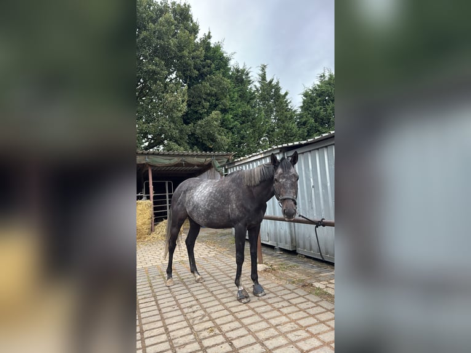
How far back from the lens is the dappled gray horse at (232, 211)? 373.1 cm.
